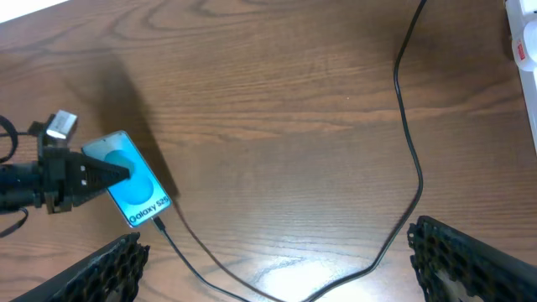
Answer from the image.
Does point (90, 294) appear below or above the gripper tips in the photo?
below

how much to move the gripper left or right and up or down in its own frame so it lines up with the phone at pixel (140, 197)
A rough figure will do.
left by 19 cm, down by 17 cm

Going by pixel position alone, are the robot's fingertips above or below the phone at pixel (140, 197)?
below

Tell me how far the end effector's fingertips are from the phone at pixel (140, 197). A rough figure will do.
37 cm

